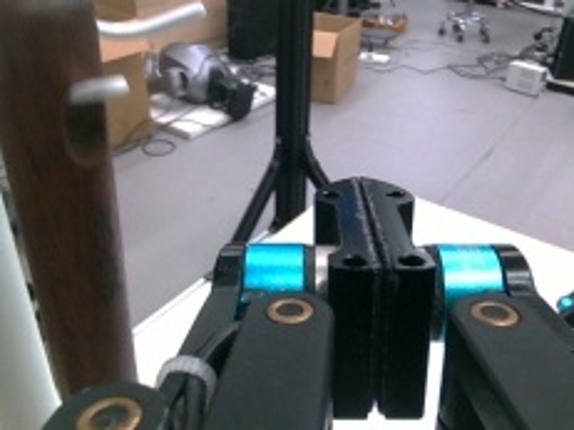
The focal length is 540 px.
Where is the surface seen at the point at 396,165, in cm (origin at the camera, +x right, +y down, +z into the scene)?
(47.0, -21.5, 229.5)

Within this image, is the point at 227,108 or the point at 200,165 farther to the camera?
the point at 227,108

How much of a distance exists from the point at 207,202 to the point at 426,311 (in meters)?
1.96

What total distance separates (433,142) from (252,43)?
149.3cm

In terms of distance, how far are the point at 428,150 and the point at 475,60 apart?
147.2 centimetres

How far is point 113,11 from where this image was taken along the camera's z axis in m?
2.29

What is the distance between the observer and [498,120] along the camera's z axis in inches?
107.38

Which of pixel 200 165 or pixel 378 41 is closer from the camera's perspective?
pixel 200 165

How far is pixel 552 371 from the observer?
0.06 m

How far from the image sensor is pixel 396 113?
2.76 meters

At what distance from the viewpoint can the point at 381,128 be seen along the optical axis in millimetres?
2615

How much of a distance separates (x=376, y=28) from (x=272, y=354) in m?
4.18

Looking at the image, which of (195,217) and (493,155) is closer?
(195,217)

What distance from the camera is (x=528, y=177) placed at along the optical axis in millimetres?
2221

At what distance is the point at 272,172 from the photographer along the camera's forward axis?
168.4 centimetres

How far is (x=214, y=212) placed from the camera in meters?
1.97

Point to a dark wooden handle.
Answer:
(45, 162)

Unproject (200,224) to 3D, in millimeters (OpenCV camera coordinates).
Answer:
(-301, 33, 1897)
